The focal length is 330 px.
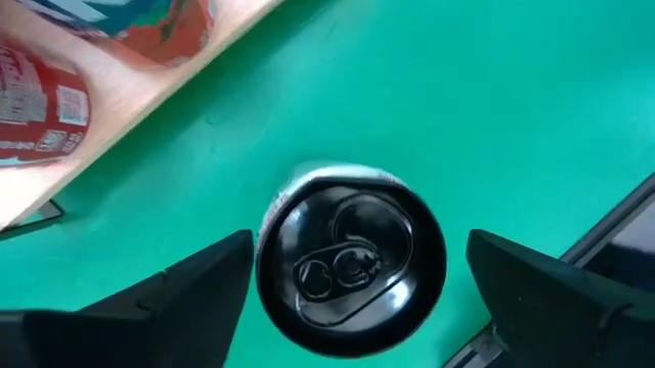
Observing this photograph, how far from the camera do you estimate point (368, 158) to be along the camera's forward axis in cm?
25.3

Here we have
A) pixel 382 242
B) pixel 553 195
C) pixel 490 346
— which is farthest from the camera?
pixel 553 195

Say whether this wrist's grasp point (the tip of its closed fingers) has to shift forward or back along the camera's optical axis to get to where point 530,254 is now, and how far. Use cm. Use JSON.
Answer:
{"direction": "back", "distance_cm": 2.3}

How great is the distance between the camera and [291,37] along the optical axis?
229mm

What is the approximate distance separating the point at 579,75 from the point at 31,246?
0.437 meters

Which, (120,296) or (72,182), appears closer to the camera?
(120,296)

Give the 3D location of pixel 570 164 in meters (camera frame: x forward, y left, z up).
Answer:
(0.296, -0.216, 0.021)

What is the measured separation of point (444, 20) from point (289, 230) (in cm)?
23.3

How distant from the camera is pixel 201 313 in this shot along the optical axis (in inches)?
2.85

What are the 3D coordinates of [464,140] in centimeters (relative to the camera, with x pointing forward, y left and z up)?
(26.9, -10.8, 3.8)

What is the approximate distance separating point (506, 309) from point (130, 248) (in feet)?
0.750

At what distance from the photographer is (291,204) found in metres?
0.093

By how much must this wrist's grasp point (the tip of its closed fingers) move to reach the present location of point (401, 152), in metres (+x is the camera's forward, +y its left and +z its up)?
(0.149, -0.045, 0.046)

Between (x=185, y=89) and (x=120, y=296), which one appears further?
(x=185, y=89)

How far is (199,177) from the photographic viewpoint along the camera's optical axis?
0.228m

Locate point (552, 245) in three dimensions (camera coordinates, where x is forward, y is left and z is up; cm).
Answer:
(30.2, -20.3, -5.4)

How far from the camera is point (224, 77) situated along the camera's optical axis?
0.731 ft

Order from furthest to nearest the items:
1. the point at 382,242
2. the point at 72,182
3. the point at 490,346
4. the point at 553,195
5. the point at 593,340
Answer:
the point at 553,195
the point at 490,346
the point at 72,182
the point at 382,242
the point at 593,340

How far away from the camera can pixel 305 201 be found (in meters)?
0.093

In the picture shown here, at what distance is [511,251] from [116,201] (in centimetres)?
23.1

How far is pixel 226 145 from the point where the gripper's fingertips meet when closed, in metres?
0.153

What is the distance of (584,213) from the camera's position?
1.003ft

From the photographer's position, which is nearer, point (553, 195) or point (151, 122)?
point (151, 122)

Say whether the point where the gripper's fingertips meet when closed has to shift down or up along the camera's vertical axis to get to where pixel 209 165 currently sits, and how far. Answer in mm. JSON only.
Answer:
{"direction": "up", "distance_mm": 34}

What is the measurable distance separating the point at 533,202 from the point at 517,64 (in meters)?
0.120

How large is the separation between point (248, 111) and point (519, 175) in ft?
0.758

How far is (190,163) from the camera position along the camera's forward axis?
22.6 centimetres
